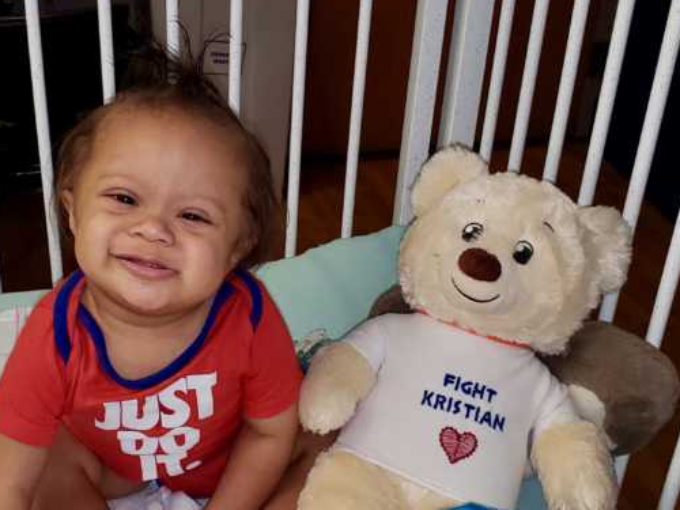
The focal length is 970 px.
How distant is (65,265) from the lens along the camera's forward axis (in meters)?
2.10

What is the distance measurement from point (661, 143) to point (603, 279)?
1.80 meters

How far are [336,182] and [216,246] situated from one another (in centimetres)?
190

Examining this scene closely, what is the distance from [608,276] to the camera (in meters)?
1.04

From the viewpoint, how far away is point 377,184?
2724 mm

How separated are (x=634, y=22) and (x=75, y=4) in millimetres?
1543

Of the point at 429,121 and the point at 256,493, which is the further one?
the point at 429,121

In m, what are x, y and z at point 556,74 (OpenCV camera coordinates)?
(0.64, -0.53, 2.95)

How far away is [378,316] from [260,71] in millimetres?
1306

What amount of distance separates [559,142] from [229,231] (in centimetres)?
51

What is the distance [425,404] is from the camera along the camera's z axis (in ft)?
3.20

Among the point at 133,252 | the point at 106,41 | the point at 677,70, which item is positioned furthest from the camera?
the point at 677,70

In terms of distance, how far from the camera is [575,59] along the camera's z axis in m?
1.16

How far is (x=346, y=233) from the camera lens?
4.60 ft

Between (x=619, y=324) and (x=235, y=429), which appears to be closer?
(x=235, y=429)

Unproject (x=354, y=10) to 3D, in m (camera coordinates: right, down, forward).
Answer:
(0.04, -0.68, 2.72)

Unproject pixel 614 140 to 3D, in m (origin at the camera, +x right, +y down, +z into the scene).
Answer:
(0.80, -0.33, 2.93)

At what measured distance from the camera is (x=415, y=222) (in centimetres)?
108

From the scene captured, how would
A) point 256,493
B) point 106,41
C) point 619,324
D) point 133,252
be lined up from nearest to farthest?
point 133,252
point 256,493
point 106,41
point 619,324

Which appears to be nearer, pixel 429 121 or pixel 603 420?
pixel 603 420

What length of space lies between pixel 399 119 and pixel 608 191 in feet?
2.06

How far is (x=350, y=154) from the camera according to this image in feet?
4.30

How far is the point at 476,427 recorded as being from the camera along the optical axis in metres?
0.96
